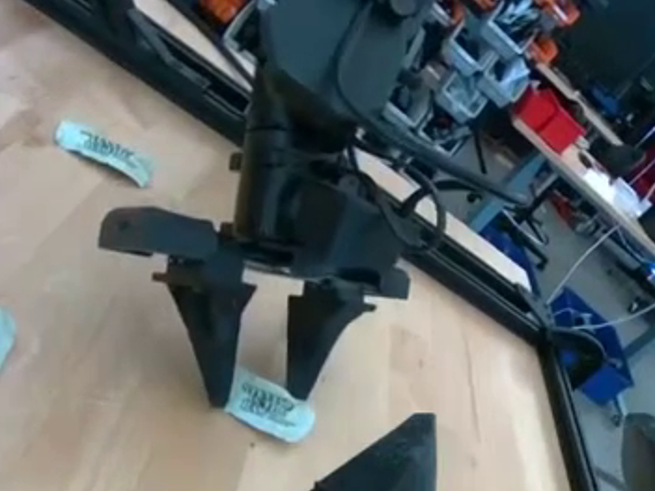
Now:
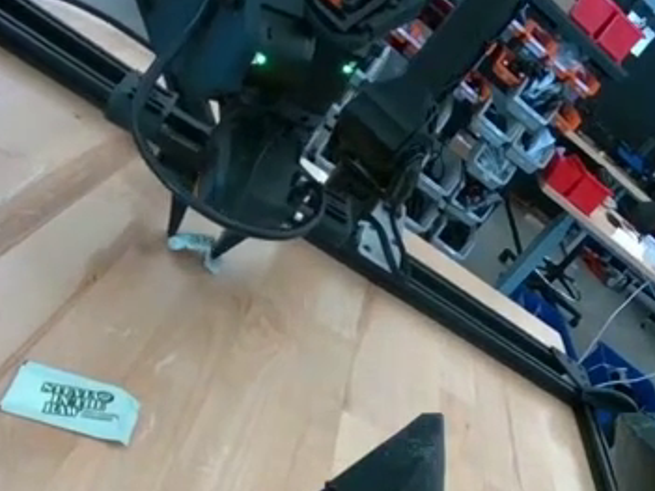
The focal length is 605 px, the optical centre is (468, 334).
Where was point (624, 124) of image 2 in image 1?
[600, 62]
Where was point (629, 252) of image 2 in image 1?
[600, 195]
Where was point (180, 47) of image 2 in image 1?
moved
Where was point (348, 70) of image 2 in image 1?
moved
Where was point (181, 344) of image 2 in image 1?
[79, 257]
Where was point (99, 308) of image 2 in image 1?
out of view
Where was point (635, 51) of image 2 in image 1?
out of view
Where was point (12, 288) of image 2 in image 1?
out of view
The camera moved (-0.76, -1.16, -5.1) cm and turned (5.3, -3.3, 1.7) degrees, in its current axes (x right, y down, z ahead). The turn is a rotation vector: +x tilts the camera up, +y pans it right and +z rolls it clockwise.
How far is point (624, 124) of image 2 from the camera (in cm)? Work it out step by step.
Match in image 1: (600, 62)
Lens distortion: small
With the camera's turn undone = (600, 62) rotated by (-5.3, 3.3, -1.7) degrees = (624, 119)
Parallax in y = 119 - 124 = -5 px, too small to triangulate
Depth ≈ 411.3 cm
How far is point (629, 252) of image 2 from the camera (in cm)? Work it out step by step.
Match in image 1: (600, 195)
Lens distortion: small
With the camera's turn undone = (600, 195) rotated by (-5.3, 3.3, -1.7) degrees = (631, 247)
Parallax in y = 247 - 252 = -5 px, too small to triangulate
Depth ≈ 228.0 cm
